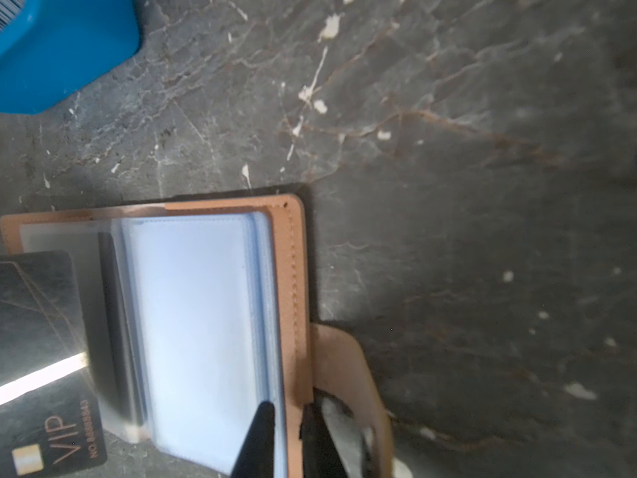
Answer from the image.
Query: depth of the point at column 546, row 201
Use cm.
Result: From the viewpoint of this photo, the point at column 546, row 201 is 7.9 centimetres away.
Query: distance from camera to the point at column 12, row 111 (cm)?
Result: Looking through the camera, the point at column 12, row 111 is about 11.8 centimetres away.
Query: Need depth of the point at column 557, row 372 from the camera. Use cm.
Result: The point at column 557, row 372 is at a depth of 8.3 centimetres.
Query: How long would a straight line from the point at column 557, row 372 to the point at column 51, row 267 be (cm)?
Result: Measured point to point, the point at column 557, row 372 and the point at column 51, row 267 are 16.1 centimetres apart.
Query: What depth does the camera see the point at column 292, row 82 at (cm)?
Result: Measured from the camera, the point at column 292, row 82 is 9.5 centimetres away.
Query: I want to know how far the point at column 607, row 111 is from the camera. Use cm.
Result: The point at column 607, row 111 lies at roughly 7.4 centimetres from the camera.
